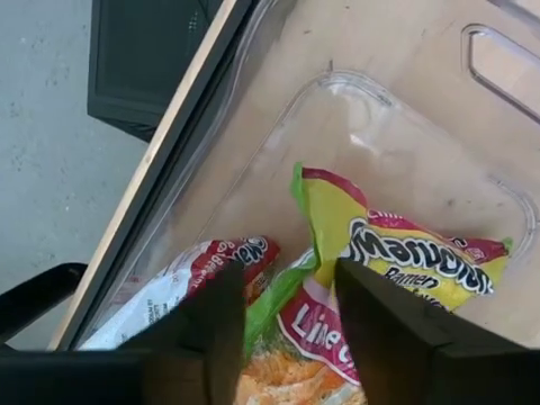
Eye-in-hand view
The nearer to the camera, of the spot at column 10, row 19 and the spot at column 222, row 105, is the spot at column 222, row 105.
The estimated depth of the spot at column 110, row 115 from the camera is 56.4 cm.
Looking at the spot at column 413, row 313 and the spot at column 439, row 134, the one further back is the spot at column 439, row 134.
In camera coordinates, the spot at column 414, row 182 has a depth of 18.9 cm.
The range from the camera to the spot at column 429, row 30 is 17.2 cm.
